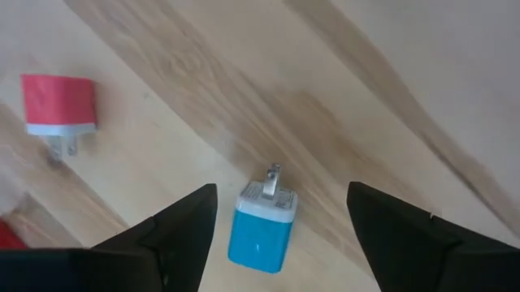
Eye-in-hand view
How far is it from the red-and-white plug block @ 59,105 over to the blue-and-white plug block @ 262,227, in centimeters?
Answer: about 14.2 centimeters
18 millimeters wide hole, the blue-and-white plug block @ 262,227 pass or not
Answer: no
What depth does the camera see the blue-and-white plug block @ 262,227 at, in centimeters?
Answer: about 15.2 centimeters
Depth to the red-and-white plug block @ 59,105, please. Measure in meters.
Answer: about 0.158 meters
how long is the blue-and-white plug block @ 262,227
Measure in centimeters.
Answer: about 6.6 centimeters
